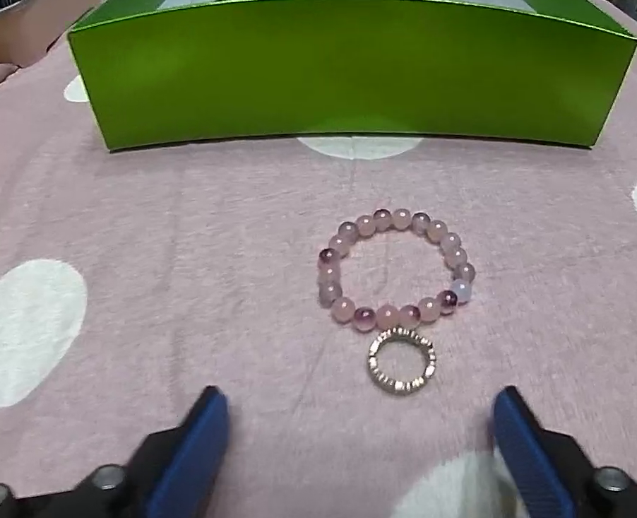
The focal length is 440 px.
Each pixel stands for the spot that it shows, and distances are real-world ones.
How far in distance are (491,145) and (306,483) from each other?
0.18m

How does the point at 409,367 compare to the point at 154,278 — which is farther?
the point at 154,278

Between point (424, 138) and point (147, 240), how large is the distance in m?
0.14

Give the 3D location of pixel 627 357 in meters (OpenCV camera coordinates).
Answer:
(0.116, 0.037, 0.131)

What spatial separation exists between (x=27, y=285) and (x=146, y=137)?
9.5cm

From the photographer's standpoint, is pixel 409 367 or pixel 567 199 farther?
pixel 567 199

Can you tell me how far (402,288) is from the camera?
15.4 cm

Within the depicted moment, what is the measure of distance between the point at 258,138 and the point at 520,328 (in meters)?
0.15

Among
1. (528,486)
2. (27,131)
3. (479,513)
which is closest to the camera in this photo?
(528,486)

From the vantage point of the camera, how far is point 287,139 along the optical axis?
21.0 centimetres

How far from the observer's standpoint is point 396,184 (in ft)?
0.62

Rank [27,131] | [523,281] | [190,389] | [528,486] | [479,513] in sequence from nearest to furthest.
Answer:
1. [528,486]
2. [479,513]
3. [190,389]
4. [523,281]
5. [27,131]

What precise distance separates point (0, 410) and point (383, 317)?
5.86 inches

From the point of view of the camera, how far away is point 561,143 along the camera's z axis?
0.21 meters

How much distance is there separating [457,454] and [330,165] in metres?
0.13

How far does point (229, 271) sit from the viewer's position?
0.16m

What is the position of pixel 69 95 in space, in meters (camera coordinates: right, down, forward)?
(-0.182, -0.118, 0.260)

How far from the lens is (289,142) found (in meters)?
0.21

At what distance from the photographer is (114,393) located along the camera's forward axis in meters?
0.13

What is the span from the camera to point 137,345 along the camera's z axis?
0.465 feet

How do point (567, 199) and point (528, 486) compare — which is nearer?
point (528, 486)

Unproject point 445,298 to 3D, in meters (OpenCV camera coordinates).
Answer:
(0.044, 0.014, 0.146)

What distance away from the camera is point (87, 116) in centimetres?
23.9
